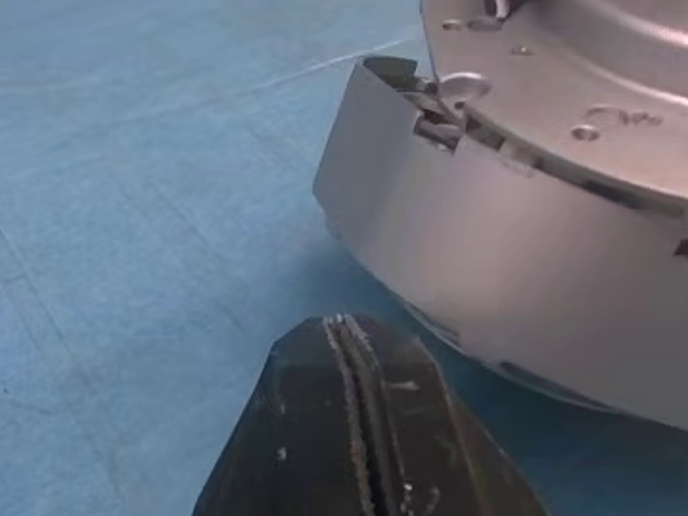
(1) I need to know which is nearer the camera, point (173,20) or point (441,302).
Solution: Point (441,302)
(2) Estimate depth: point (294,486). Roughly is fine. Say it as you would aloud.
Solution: Six centimetres
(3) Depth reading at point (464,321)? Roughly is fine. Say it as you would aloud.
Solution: Eleven centimetres
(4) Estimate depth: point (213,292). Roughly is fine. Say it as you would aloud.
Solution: Seventeen centimetres
